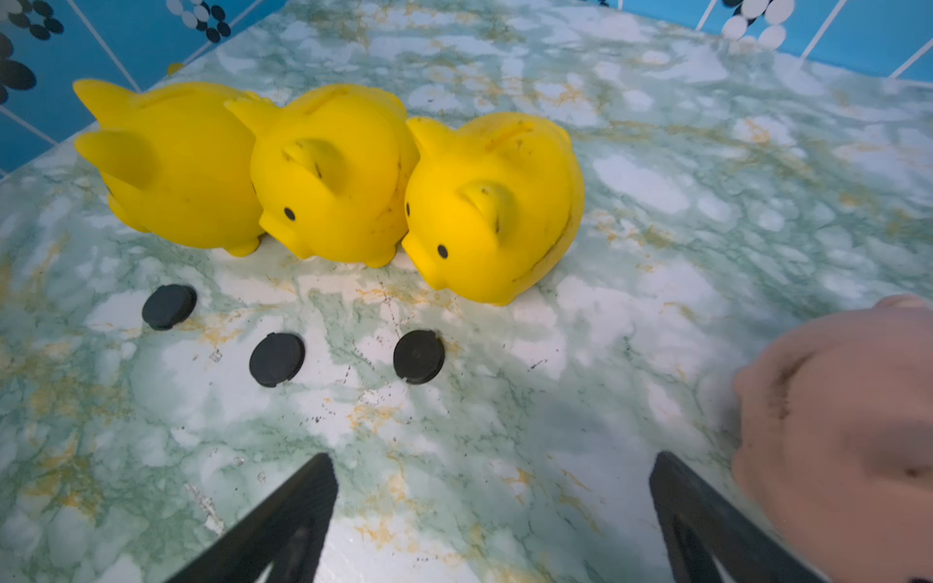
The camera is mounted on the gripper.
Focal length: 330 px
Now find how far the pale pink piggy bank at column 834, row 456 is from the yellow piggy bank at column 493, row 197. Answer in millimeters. Roughly 165 mm in a straight line.
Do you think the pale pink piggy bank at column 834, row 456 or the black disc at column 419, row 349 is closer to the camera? The nearer one is the pale pink piggy bank.
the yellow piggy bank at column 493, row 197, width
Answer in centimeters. Around 10.5 cm, I'd say.
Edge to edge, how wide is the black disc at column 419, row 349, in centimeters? I'd say 3.5 cm.
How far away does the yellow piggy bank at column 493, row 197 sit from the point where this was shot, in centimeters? 15.4 cm or so.
